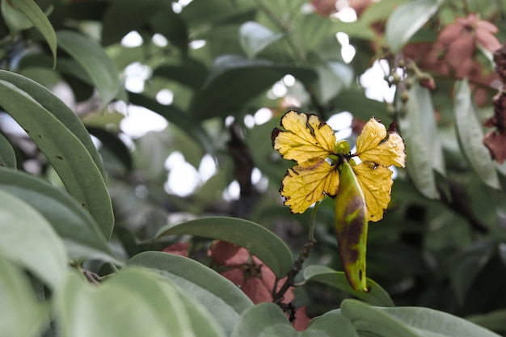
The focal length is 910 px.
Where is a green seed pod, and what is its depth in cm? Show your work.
Position in the image: (352, 228)
Opposite edges: (345, 162), (356, 289)
Size in the image = √((356 − 345)² + (289 − 162)²) = 127 px
Physical size ≈ 6.0 cm
Depth = focal length × physical size / size in the image = 910 × 6.0 / 127 = 43.0 cm
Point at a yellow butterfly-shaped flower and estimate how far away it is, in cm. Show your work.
Position in the image: (330, 158)
Opposite edges: (275, 149), (402, 166)
Size in the image = √((402 − 275)² + (166 − 149)²) = 128 px
Physical size ≈ 6.6 cm
Depth = focal length × physical size / size in the image = 910 × 6.6 / 128 = 46.9 cm
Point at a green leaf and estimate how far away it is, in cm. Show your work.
Position in the image: (239, 238)
Opposite edges: (162, 228), (293, 257)
Size in the image = √((293 − 162)² + (257 − 228)²) = 134 px
Physical size ≈ 7.0 cm
Depth = focal length × physical size / size in the image = 910 × 7.0 / 134 = 47.5 cm
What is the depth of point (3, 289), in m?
0.317
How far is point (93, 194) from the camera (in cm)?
43.6
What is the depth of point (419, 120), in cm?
60.7
